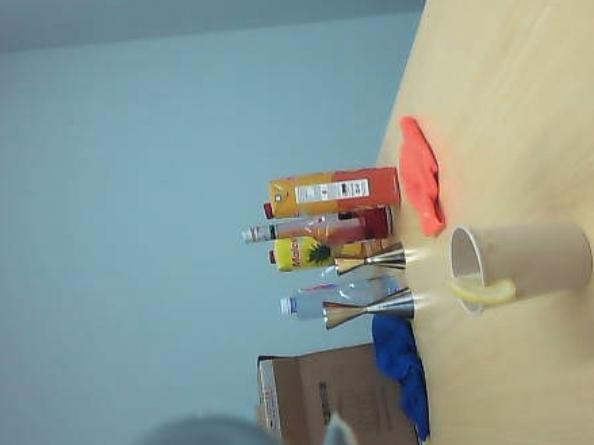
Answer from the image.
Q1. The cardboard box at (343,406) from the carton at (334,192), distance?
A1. 0.47 m

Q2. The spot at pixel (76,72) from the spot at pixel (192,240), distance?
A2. 0.90 m

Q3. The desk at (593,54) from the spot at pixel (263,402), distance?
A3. 0.99 m

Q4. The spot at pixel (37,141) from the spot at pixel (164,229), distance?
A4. 0.65 m

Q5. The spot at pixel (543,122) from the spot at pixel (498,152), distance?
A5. 0.11 m

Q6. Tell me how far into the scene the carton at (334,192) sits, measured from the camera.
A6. 1.09 m

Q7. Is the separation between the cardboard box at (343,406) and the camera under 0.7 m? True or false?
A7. false

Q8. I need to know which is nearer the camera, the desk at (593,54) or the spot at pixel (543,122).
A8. the desk at (593,54)

